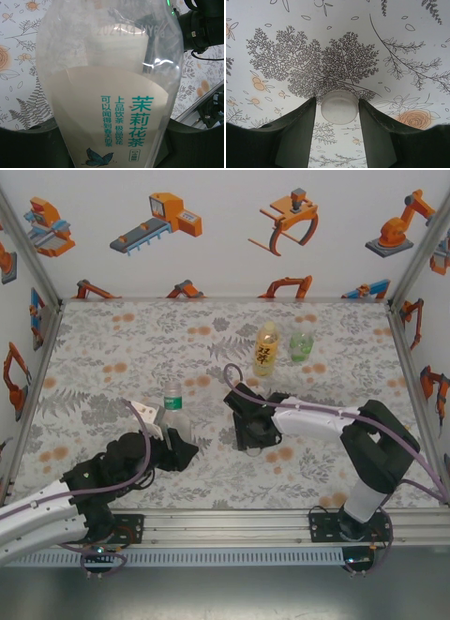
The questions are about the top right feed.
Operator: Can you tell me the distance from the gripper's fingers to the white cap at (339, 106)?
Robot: Roughly 0.4 inches.
